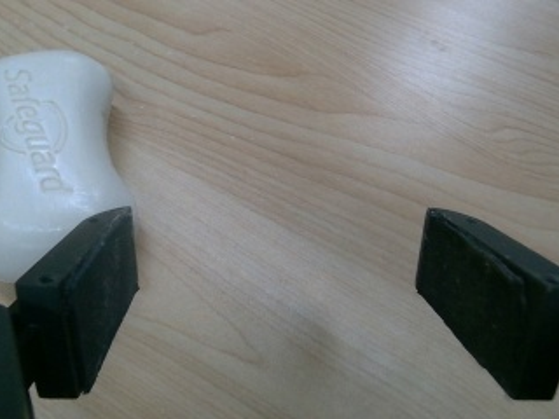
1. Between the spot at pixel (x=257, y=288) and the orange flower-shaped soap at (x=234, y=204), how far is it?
Not in view.
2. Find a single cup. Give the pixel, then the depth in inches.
Single cup not visible.
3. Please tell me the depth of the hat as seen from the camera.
Not in frame.
